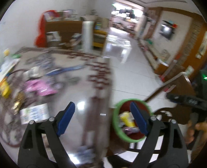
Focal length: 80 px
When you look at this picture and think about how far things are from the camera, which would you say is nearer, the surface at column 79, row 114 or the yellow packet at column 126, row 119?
surface at column 79, row 114
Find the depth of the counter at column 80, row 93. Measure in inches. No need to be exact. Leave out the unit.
11
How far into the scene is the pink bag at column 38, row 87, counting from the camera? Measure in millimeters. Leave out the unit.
226
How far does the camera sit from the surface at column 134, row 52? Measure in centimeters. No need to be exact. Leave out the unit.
248
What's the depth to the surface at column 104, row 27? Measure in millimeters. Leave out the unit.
2538
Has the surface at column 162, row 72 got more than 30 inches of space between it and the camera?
yep
